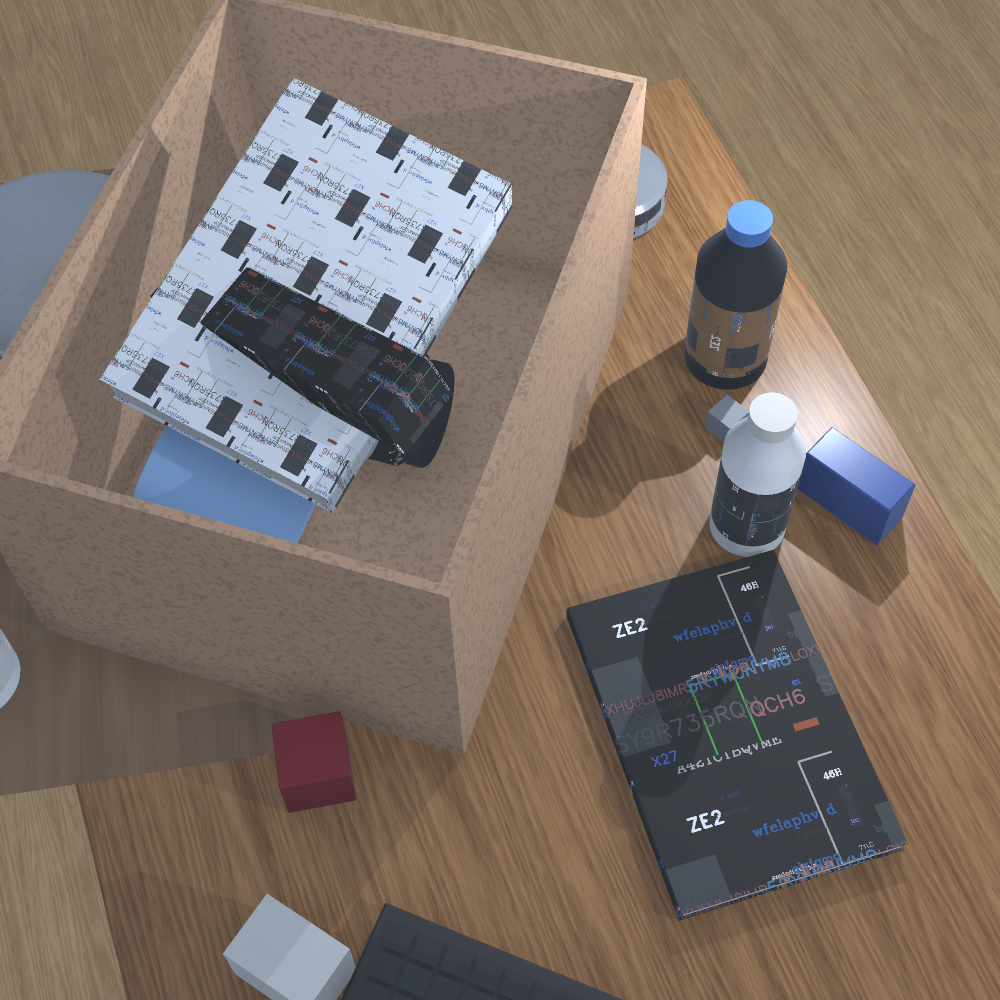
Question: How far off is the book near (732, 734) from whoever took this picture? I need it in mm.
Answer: About 1013 mm.

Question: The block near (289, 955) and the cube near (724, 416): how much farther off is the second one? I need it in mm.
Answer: It's 219 mm deeper.

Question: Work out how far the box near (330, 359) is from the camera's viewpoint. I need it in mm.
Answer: Roughly 909 mm from the viewpoint.

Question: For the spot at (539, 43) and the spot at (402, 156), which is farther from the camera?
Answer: I think the spot at (539, 43).

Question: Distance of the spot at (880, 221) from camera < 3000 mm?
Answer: yes

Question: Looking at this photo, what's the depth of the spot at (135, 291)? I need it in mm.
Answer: 1055 mm from the camera.

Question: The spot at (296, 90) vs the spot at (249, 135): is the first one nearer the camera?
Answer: yes

